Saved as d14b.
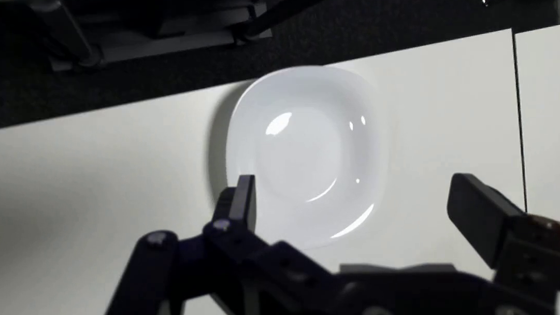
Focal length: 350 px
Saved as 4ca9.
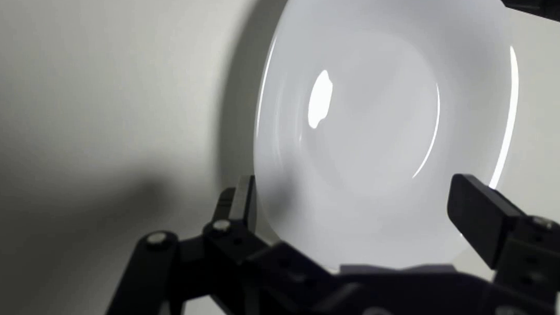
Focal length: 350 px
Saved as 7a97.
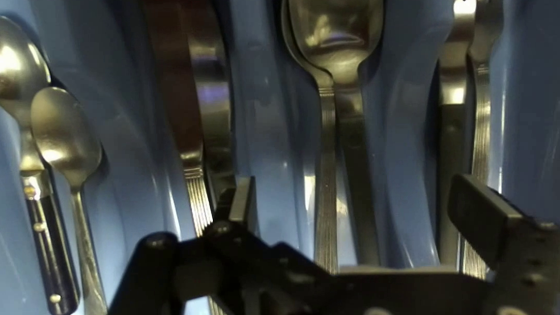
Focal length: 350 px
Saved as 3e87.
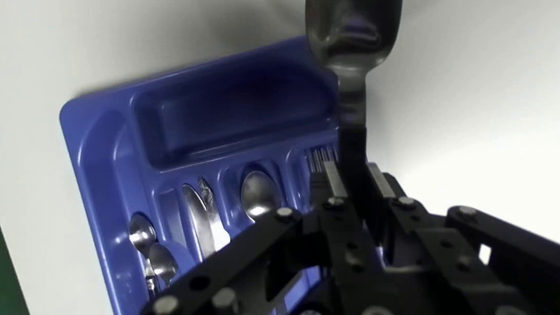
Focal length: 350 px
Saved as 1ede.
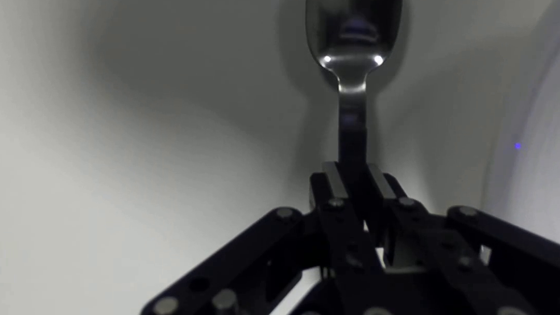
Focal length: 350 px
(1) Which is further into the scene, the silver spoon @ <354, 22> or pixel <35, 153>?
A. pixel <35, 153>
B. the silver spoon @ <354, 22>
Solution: A.
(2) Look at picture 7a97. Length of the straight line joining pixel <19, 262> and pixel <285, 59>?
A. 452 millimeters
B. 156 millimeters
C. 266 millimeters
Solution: B.
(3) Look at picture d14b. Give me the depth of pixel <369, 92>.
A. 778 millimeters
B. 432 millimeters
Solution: B.
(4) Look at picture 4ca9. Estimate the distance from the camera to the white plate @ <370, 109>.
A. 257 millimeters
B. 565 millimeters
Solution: A.
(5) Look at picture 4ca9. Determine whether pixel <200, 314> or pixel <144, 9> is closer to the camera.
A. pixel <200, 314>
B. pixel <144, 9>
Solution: B.
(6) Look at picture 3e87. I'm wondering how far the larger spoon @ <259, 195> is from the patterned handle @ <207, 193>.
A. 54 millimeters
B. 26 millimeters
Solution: A.
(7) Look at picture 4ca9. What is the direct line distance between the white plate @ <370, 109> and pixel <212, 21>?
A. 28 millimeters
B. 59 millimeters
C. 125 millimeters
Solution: C.
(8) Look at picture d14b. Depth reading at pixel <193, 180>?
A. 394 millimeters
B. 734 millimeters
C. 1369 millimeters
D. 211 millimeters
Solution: A.
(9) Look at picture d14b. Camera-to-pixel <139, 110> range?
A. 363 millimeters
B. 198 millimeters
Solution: A.
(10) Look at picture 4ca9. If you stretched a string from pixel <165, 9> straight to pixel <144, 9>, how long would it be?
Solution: 11 millimeters.
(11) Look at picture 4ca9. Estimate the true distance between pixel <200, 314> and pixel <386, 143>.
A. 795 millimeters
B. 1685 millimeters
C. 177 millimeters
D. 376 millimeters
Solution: C.
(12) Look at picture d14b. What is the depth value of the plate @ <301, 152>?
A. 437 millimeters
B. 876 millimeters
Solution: A.
